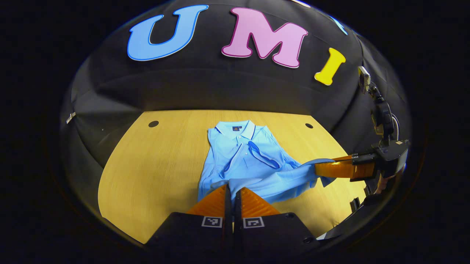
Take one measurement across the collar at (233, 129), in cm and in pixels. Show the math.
True size ≈ 14.7 cm
Edge pixels: (216, 129), (254, 130)
Size in the image = √((254 - 216)² + (130 - 129)²) = 38 px
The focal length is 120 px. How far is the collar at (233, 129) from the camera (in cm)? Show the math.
Distance = focal length · true size / size in the image = 120 · 14.7 / 38 = 46.4 cm
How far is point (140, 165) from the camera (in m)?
0.27
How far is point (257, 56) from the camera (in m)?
0.35
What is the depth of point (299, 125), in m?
0.55
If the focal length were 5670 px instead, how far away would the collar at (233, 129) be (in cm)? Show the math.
Distance = focal length · true size / size in the image = 5670 · 14.7 / 38 = 2193.4 cm
